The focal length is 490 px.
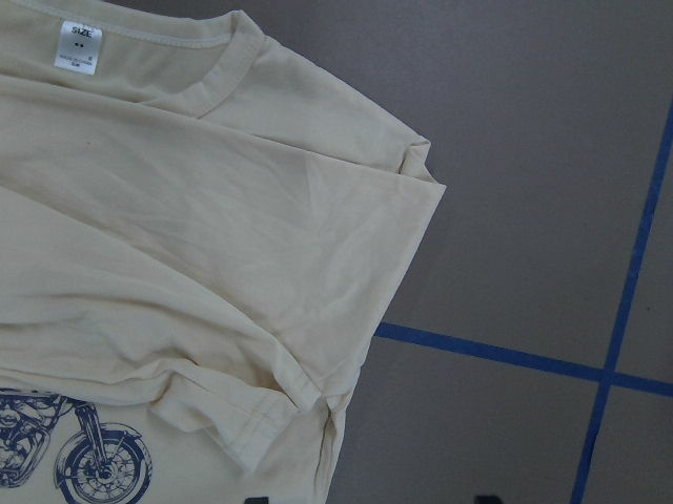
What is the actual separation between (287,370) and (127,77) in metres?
0.195

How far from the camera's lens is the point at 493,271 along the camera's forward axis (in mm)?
336

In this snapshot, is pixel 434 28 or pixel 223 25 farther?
pixel 434 28

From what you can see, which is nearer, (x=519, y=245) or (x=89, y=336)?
(x=89, y=336)

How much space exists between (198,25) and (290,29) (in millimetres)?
55

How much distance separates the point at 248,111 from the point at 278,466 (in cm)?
22.3

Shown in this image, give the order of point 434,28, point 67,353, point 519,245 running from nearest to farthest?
point 67,353 → point 434,28 → point 519,245

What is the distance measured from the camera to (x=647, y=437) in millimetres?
370

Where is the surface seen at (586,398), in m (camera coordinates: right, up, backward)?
(0.182, -0.106, -0.356)

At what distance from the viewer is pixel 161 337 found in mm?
280

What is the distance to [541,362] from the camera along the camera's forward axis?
34.6 cm

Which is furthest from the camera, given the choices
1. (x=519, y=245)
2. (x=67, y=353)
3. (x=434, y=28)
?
(x=519, y=245)

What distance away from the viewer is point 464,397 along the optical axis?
0.336m

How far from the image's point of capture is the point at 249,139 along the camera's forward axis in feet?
0.957

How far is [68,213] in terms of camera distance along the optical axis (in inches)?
10.80

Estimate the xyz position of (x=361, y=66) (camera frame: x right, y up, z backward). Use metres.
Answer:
(0.016, 0.119, -0.309)

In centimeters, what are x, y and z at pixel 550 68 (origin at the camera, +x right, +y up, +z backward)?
(14.7, 12.8, -33.6)

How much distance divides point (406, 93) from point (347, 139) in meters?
0.051

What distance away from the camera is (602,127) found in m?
0.347

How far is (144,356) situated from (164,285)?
43 millimetres

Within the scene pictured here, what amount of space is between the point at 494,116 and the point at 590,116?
0.074m

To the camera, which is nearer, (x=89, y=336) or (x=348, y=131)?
(x=89, y=336)

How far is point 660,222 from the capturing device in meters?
0.360
